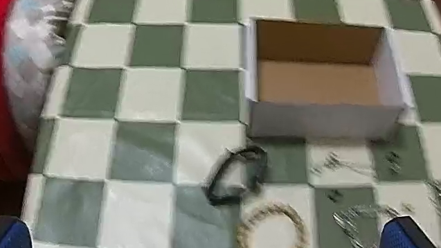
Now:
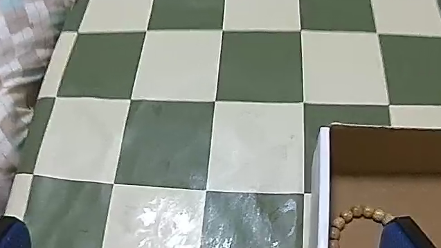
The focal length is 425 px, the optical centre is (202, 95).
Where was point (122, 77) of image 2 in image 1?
[128, 11]
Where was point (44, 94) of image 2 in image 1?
[75, 22]
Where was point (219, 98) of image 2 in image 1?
[189, 21]
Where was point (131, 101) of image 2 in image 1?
[134, 24]
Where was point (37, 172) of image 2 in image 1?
[73, 64]
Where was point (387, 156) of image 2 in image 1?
[294, 47]
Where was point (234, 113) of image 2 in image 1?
[198, 29]
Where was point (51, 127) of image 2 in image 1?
[81, 39]
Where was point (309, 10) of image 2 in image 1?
out of view
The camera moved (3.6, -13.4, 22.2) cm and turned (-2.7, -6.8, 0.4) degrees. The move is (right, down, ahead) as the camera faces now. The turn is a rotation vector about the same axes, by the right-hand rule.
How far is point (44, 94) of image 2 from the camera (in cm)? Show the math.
Same point in image 1: (75, 22)
Lens distortion: too large to triangulate
Estimated depth: about 39.0 cm
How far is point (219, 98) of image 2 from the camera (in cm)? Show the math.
Same point in image 1: (189, 21)
Lens distortion: small
Without the rotation = (189, 21) rotated by (2.7, 6.8, -0.4) degrees = (239, 0)
Parallax in y = 0 - 98 = -98 px
Pixels from centre = 0 - 95 = -95 px
Depth = (focal length * move down - pixels from centre * move ahead) / parallax = (425 * (-13.4) - (-95) * 22.2) / (-98) = (-5695 - (-2109)) / (-98) = -3586 / (-98) = 36.6 cm
